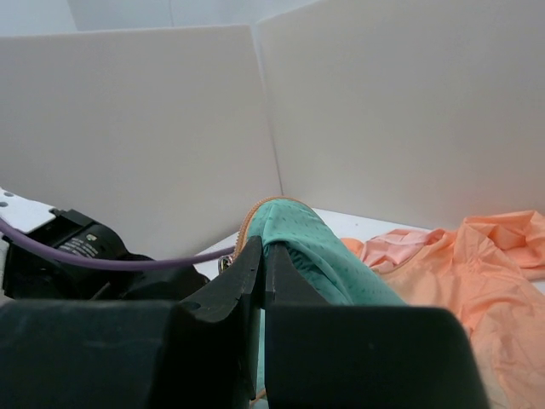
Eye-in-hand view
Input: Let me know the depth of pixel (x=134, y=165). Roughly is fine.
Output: Looks like 74 cm.
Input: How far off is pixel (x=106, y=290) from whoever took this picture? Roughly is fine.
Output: I'd say 28 cm.
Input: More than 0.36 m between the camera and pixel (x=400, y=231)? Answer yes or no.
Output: Yes
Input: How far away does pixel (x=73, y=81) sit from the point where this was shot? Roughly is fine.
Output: Approximately 63 cm.
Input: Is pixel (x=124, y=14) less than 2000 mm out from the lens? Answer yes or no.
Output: Yes
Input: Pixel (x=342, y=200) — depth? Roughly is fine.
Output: Pixel (x=342, y=200) sits about 94 cm away.
